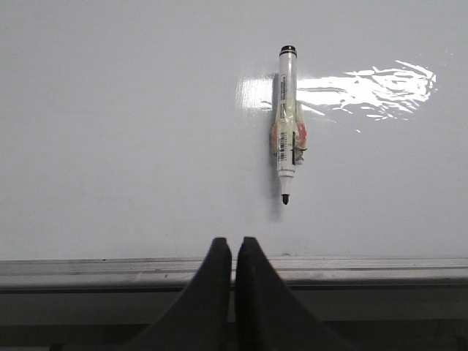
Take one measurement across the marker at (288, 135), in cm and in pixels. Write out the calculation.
True span ~ 13.3 cm
Endpoints: (288, 45), (288, 201)
Span in the image = 201 - 45 = 156 px
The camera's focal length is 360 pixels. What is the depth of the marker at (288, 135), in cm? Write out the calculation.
Depth = focal length * true span / span in the image = 360 * 13.3 / 156 = 30.7 cm
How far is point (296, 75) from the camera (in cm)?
31.2
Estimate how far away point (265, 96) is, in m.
0.327
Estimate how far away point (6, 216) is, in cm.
28.7
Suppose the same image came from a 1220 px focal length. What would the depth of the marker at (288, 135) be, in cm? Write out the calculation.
Depth = focal length * true span / span in the image = 1220 * 13.3 / 156 = 104.0 cm
